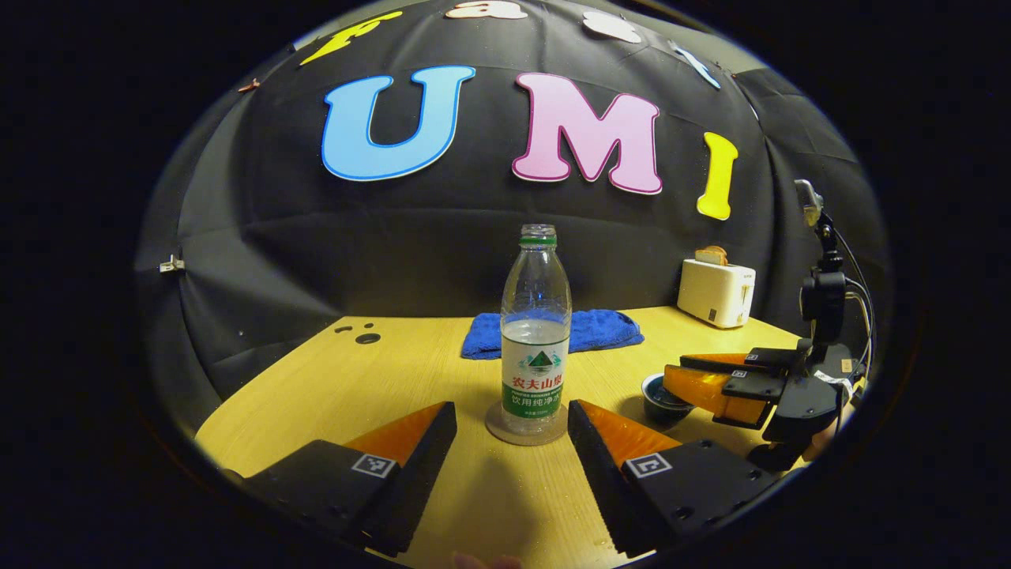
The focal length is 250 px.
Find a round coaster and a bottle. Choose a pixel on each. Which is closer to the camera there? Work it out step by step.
Round coaster: at (493, 417), depth ≈ 25.0 cm
Bottle: at (535, 297), depth ≈ 19.2 cm
Compare the depths: 19.2 < 25.0
Closer: bottle
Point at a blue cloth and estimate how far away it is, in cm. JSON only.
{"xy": [605, 330], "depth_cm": 44.8}
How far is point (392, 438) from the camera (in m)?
0.09
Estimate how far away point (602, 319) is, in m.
0.50
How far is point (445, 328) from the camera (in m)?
0.52
